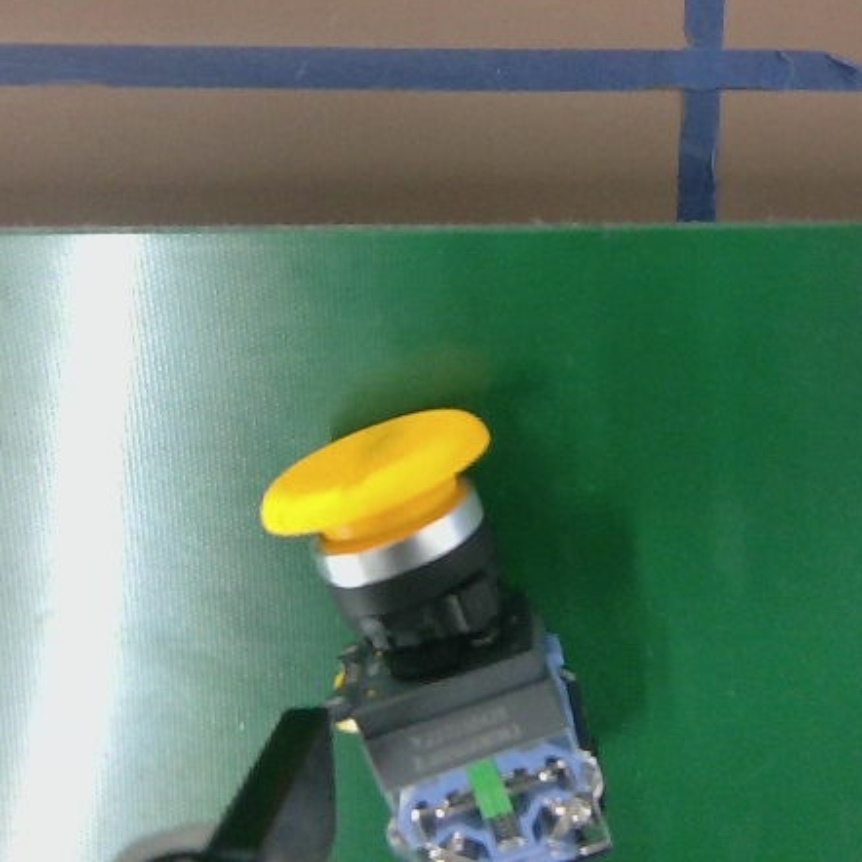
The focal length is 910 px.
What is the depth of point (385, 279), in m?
0.167
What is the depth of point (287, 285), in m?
0.167
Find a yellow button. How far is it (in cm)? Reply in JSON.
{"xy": [383, 480], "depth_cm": 15.0}
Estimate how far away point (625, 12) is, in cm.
22.7
